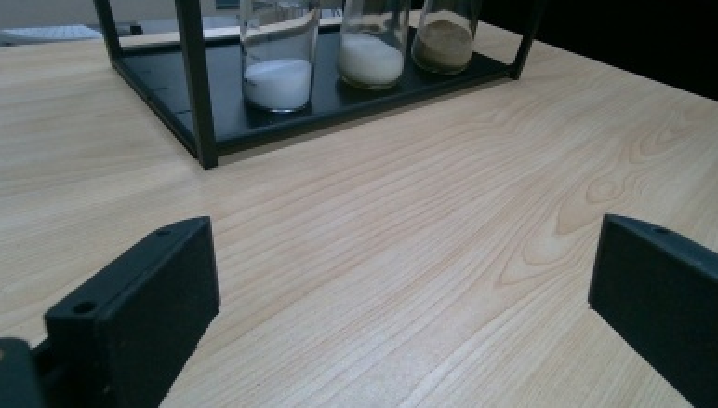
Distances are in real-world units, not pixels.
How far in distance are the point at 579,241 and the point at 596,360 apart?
0.100 metres

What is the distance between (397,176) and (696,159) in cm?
33.1

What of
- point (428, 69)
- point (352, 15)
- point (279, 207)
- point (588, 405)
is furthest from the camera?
point (428, 69)

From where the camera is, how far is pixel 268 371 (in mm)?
179

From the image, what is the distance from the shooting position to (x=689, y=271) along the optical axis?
0.070 m

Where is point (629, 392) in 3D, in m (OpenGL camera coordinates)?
(0.130, -0.091, -0.192)

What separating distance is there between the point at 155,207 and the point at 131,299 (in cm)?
21.5

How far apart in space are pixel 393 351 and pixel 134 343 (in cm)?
14.9

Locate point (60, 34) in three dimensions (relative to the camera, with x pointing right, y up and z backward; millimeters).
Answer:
(-1100, 623, -1486)

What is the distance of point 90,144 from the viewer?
30.5cm

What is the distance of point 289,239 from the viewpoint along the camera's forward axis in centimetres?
24.9

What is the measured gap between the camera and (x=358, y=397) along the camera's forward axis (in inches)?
6.88

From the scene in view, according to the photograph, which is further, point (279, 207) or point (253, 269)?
point (279, 207)

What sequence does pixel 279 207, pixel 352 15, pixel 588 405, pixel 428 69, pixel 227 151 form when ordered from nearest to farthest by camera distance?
pixel 588 405
pixel 279 207
pixel 227 151
pixel 352 15
pixel 428 69

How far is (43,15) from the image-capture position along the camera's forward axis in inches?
51.80

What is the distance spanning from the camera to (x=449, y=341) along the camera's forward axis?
0.203 meters

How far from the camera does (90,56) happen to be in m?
0.440

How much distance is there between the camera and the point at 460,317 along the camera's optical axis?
21.7 centimetres

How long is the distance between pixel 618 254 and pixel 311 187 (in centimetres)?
22.9

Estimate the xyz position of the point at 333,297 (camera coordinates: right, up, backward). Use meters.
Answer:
(-0.014, -0.050, -0.217)

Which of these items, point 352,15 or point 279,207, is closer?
point 279,207

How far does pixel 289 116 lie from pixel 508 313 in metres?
0.243

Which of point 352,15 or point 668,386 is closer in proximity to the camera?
point 668,386
